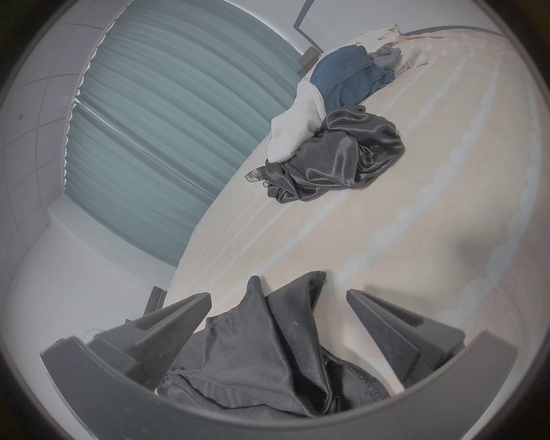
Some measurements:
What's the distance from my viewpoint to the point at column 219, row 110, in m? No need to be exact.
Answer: Its depth is about 1.14 metres.
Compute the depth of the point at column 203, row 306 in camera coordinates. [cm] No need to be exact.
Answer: Depth: 8 centimetres.
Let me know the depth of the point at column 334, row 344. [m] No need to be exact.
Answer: Somewhere near 0.09 metres.
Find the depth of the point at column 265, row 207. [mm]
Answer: About 319 millimetres.
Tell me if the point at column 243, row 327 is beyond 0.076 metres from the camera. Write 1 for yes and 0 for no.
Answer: 1
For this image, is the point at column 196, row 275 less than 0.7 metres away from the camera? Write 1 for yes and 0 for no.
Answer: 1
